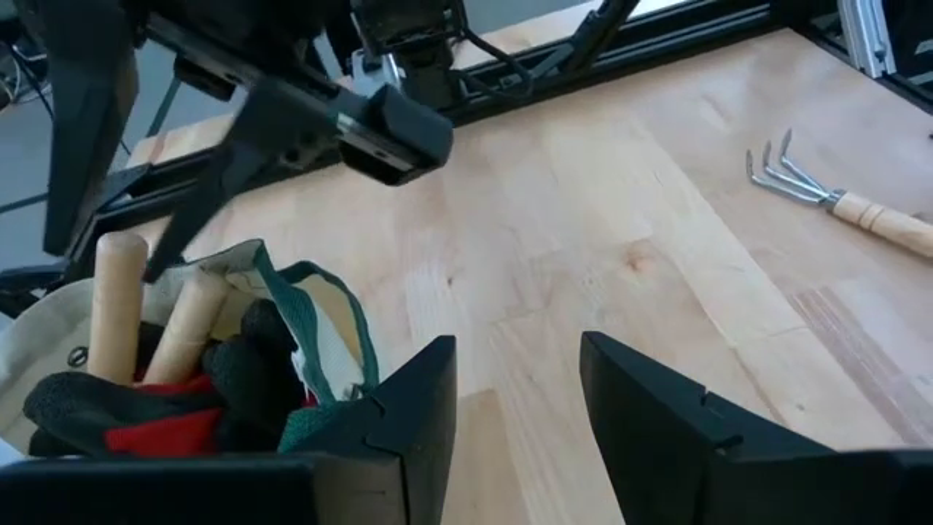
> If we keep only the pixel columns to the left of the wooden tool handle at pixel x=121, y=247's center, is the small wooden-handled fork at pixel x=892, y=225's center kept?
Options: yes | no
no
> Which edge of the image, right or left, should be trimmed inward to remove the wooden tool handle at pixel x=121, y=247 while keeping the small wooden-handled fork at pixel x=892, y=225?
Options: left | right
left
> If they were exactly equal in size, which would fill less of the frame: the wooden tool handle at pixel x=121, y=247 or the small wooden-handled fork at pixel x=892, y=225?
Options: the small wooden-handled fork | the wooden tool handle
the small wooden-handled fork
